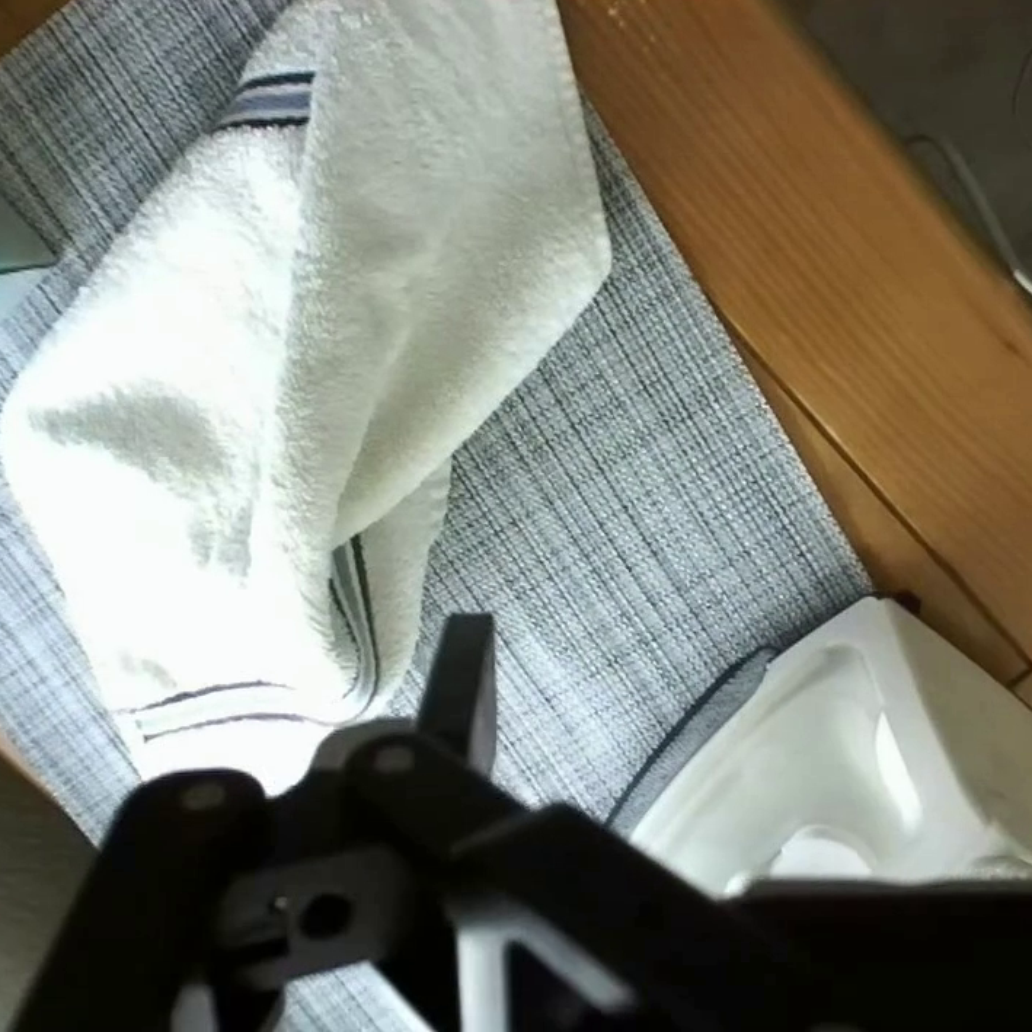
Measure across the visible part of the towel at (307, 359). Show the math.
True span: about 14.3 cm
Edge pixels: (103, 255), (465, 440)
Span in pixels = sqrt((465 - 103)^2 + (440 - 255)^2) = 407 px
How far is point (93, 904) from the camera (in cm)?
9.2
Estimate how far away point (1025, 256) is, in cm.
99.2
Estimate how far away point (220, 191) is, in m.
0.358
